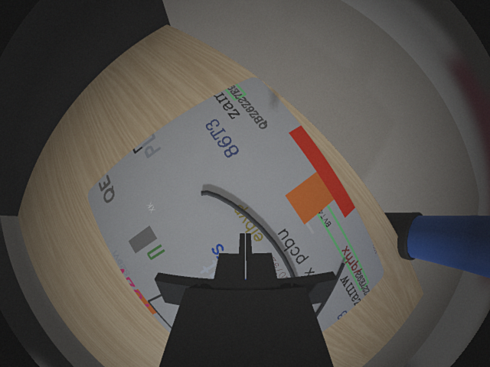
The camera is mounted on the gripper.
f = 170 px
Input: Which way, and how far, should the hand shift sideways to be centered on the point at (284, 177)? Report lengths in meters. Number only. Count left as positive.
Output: -0.049
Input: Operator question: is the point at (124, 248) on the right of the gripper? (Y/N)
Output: N.
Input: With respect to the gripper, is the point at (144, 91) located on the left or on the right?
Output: left
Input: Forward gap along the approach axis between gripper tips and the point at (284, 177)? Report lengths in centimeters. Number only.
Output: 10.3
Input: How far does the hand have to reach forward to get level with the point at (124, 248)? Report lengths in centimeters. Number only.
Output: 5.7
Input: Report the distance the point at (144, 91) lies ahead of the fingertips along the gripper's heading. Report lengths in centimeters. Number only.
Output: 14.9
